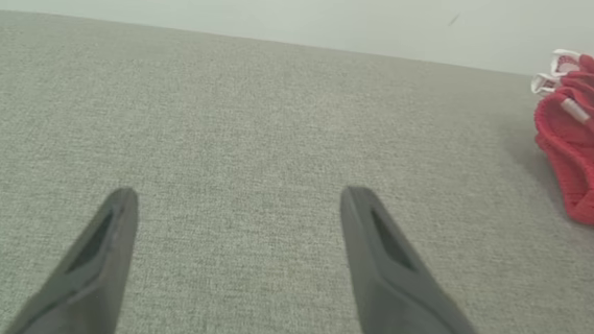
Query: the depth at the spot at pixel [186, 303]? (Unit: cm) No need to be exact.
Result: 20 centimetres
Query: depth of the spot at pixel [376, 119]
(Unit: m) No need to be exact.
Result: 0.34 metres
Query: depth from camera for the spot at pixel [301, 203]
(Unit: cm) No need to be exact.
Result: 26 centimetres
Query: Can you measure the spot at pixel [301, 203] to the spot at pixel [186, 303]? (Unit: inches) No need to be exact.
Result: 3 inches
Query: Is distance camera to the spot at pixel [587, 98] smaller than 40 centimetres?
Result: yep
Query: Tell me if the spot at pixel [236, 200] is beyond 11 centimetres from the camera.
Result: yep
